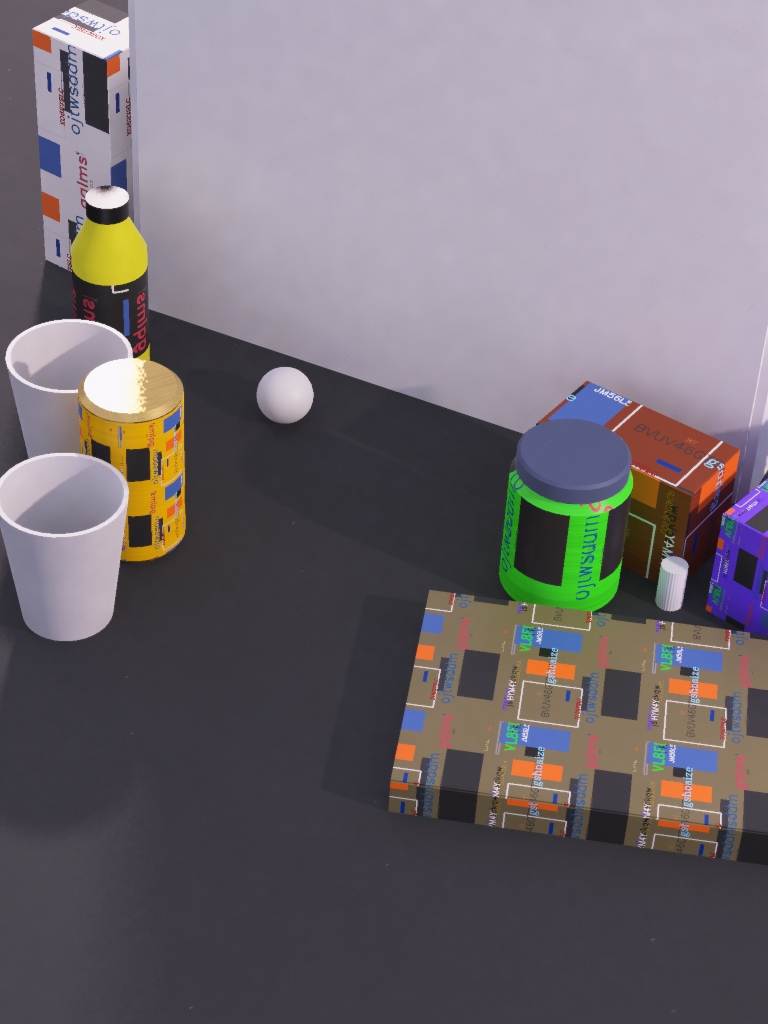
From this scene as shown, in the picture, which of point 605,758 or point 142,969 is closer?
point 142,969

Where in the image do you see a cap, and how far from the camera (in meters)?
[671, 583], 1.459 meters

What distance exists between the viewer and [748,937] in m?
1.27

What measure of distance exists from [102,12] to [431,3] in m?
0.31

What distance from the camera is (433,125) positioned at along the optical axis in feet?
4.92

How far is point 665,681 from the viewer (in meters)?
1.39

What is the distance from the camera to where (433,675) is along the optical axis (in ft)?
4.53

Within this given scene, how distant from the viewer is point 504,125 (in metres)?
1.47

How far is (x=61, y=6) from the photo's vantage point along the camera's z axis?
2.08 m

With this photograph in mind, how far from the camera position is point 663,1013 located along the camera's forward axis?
122.4 centimetres

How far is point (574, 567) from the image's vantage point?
143.1 centimetres

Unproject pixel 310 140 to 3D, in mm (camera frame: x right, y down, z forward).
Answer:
(-50, -252, 1552)

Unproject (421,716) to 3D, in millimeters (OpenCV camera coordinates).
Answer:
(22, 121, 1353)

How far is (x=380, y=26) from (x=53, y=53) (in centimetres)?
28.1

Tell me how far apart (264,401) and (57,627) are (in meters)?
0.26

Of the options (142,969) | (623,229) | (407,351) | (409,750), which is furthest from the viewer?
(407,351)

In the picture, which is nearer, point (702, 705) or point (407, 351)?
point (702, 705)

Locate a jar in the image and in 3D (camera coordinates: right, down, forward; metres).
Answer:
(566, 515), at (0.112, 0.002, 1.404)

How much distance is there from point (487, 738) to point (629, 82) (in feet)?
1.36
